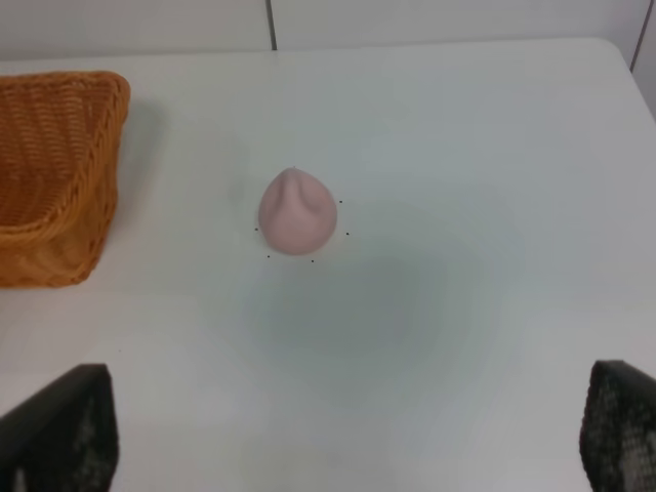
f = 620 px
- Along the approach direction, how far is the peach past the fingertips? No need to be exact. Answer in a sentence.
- In the pointing direction, the distance still to close between the jaws and the peach is 357 mm.
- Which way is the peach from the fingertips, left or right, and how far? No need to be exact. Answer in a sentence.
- The left/right displacement of the peach relative to the tool tip is 25 mm to the left.
